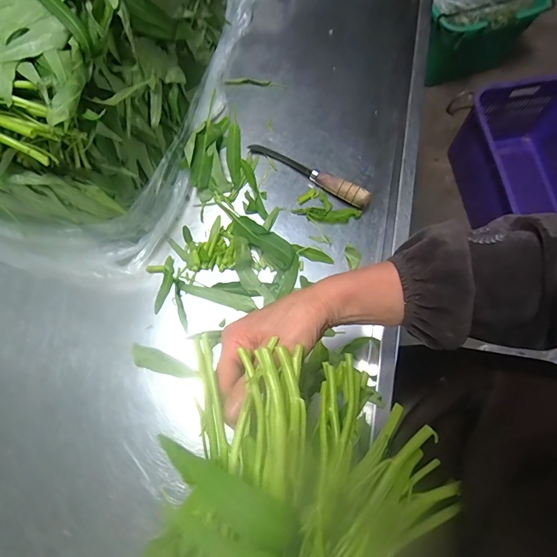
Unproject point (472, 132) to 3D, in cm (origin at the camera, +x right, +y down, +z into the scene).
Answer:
(69.5, -52.6, 129.8)

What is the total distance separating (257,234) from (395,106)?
1.106 feet

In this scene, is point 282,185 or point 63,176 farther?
point 282,185

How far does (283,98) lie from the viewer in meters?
0.619

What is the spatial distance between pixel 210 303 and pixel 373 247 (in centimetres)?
25.3

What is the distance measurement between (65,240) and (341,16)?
2.041ft

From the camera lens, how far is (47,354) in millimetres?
508

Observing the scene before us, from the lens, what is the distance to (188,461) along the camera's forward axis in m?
0.230

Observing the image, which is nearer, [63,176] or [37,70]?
[37,70]

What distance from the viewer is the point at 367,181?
0.575 meters

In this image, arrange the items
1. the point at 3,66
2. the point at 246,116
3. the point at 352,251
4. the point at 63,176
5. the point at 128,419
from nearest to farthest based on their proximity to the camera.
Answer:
1. the point at 3,66
2. the point at 63,176
3. the point at 128,419
4. the point at 352,251
5. the point at 246,116

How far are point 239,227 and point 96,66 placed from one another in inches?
9.76

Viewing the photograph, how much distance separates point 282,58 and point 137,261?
0.440 meters

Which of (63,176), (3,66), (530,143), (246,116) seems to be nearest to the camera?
(3,66)

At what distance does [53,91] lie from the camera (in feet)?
1.106

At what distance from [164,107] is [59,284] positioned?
0.978 feet

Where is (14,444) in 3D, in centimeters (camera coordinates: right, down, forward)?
(-34.7, 21.9, 47.5)

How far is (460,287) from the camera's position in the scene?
280 millimetres

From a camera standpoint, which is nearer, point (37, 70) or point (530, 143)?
point (37, 70)

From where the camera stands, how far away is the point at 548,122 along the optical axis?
1418mm

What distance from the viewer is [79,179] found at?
16.55 inches

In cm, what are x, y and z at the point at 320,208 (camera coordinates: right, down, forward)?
(6.5, -10.7, 55.4)

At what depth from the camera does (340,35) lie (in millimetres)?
664
